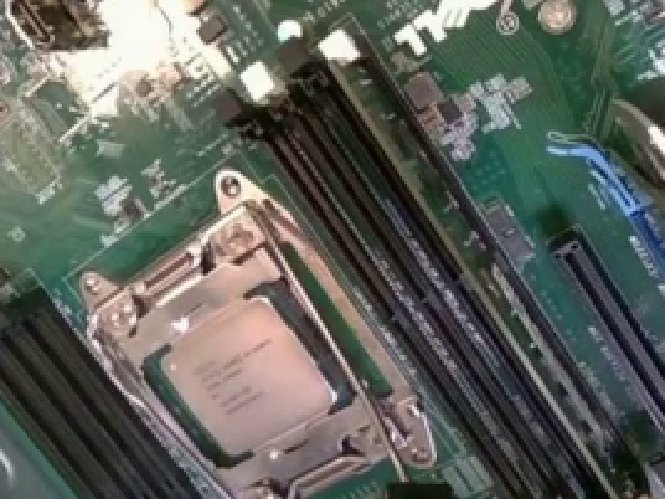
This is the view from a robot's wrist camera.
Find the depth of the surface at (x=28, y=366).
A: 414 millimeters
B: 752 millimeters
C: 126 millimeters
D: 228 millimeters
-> D
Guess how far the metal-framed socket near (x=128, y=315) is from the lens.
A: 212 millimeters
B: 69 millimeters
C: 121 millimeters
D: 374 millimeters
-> A
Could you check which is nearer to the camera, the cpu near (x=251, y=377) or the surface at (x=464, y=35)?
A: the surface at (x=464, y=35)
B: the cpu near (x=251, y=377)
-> A
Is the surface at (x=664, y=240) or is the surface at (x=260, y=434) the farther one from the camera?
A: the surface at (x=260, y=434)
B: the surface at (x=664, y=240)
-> A
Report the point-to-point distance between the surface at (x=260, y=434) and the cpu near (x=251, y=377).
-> 19 millimeters
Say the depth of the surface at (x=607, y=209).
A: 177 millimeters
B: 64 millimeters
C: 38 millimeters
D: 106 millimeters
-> A
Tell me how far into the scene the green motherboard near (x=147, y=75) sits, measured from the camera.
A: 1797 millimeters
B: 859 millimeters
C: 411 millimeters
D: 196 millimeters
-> D
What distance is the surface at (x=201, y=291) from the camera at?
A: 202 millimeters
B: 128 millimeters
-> A
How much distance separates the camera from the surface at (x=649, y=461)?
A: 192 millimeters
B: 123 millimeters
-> A
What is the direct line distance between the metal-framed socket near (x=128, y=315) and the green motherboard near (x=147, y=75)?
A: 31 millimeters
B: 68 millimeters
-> B
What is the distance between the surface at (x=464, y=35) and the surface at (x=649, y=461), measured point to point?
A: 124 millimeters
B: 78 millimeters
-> A
